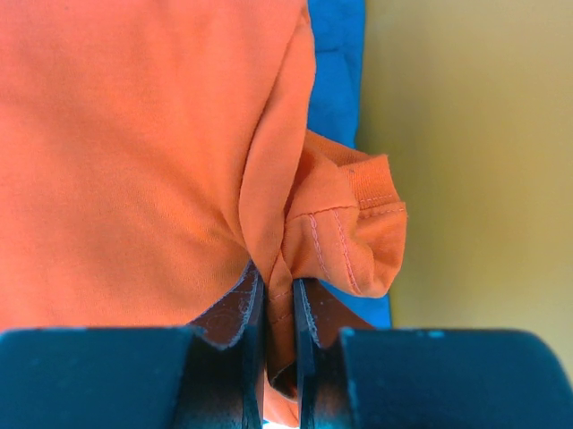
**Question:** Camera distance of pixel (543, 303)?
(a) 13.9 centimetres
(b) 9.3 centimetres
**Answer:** a

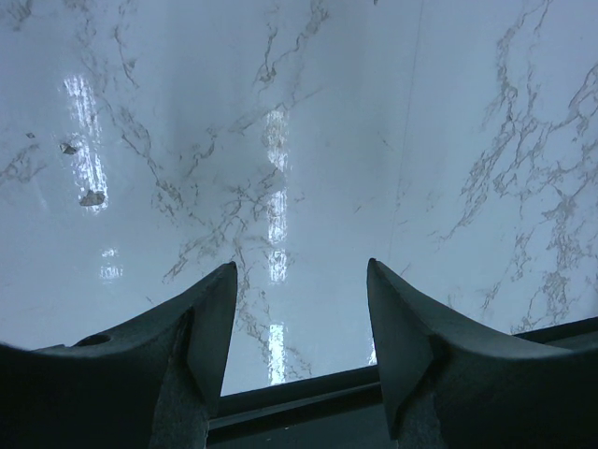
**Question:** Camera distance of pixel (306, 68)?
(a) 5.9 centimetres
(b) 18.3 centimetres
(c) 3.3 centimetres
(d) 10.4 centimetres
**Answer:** b

